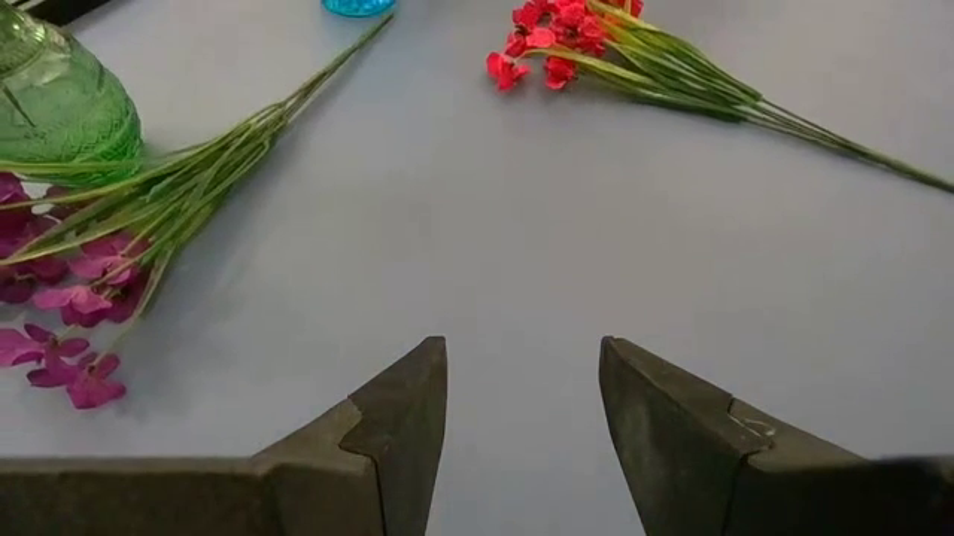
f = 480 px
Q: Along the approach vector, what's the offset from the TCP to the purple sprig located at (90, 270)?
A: Around 12.2 cm to go.
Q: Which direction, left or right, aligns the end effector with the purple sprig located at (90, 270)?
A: Left.
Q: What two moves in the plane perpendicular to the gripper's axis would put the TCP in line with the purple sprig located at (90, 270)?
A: Move the gripper 20.1 cm left and 2.3 cm down.
